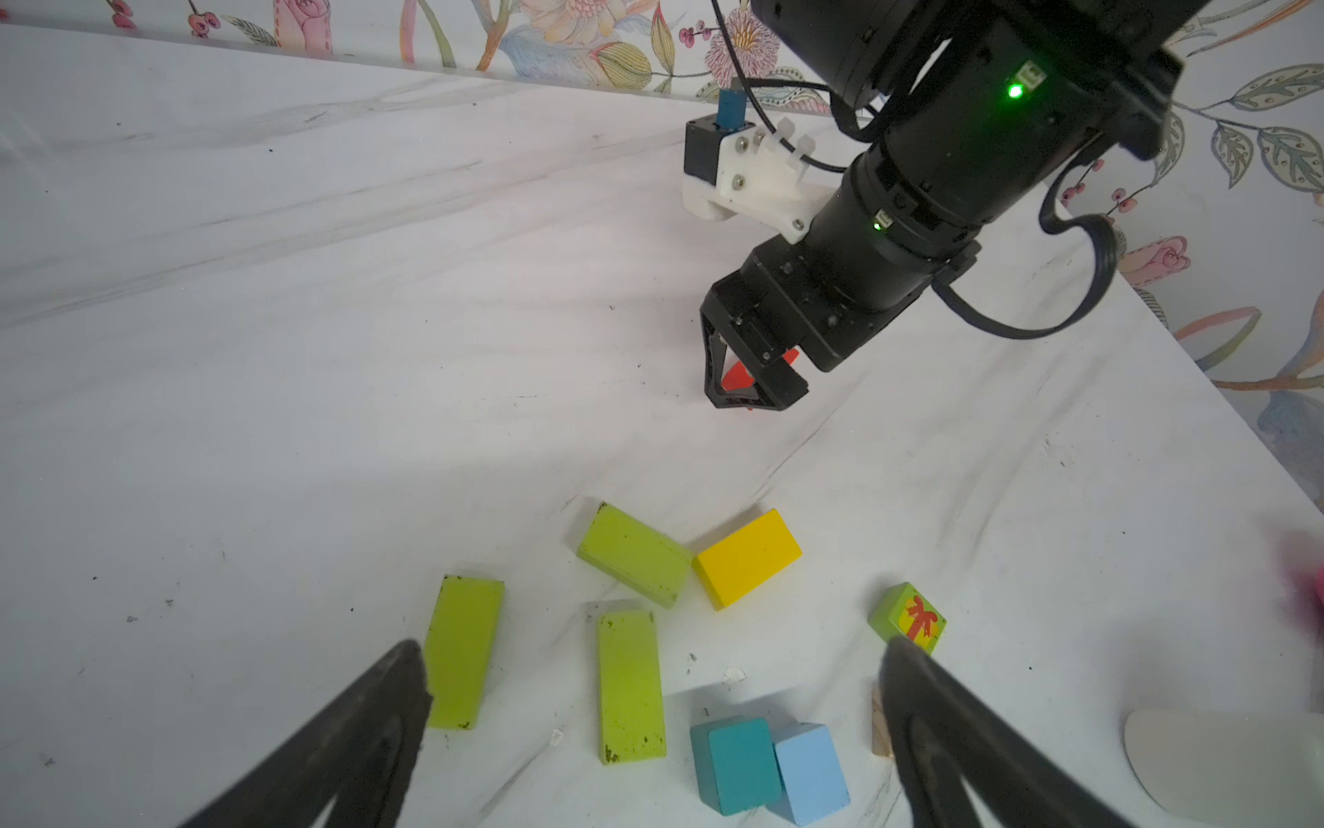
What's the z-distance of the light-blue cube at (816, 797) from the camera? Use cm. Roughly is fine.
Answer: 21 centimetres
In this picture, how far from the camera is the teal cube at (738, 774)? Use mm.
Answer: 207 millimetres
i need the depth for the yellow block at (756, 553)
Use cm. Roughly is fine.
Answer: 27 centimetres
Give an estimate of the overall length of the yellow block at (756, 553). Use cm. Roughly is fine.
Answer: 6 centimetres
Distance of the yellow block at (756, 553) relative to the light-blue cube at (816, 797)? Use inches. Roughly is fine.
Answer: 4 inches
